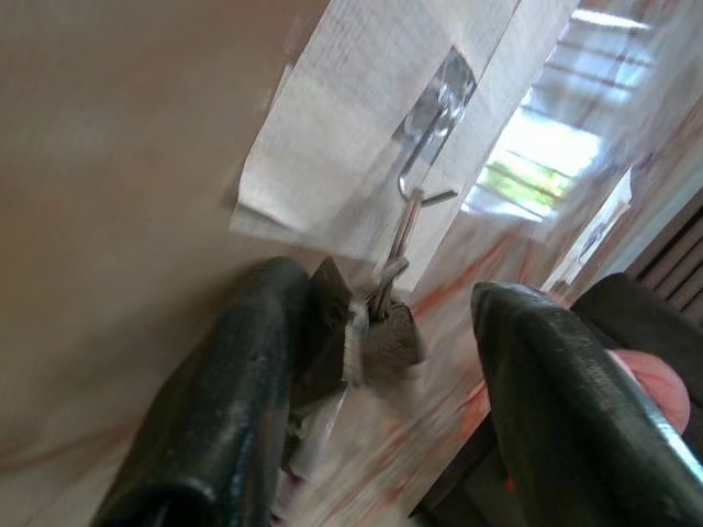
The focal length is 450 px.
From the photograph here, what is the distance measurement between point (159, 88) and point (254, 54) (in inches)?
0.65

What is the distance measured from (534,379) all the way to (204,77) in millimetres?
70

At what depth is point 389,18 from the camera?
0.289 ft

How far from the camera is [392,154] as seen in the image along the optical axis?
4.47 inches

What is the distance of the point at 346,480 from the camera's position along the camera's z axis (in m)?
0.259

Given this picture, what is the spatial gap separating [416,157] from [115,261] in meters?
0.078

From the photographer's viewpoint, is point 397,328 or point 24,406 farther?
point 397,328

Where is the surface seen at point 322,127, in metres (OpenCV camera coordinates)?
(-0.007, -0.028, 0.093)

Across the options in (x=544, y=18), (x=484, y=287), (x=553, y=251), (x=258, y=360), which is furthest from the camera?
(x=553, y=251)

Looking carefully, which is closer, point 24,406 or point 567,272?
point 24,406

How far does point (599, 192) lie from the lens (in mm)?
283

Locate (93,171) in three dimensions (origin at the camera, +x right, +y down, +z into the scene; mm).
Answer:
(-41, -14, 69)

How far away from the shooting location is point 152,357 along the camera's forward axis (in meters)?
0.096

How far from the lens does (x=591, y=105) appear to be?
186mm

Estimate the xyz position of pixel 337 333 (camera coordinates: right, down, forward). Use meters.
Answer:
(-0.004, 0.014, 0.091)

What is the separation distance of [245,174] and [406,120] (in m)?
0.045

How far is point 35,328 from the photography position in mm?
75

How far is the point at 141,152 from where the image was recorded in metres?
0.072

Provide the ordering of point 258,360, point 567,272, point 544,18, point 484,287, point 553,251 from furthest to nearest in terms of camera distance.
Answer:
point 567,272 > point 553,251 > point 544,18 > point 484,287 > point 258,360

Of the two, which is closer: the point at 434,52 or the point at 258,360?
the point at 258,360

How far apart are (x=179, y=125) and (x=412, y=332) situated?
0.089m

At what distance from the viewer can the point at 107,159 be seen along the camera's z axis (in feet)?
0.228

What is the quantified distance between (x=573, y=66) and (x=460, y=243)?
0.237 ft
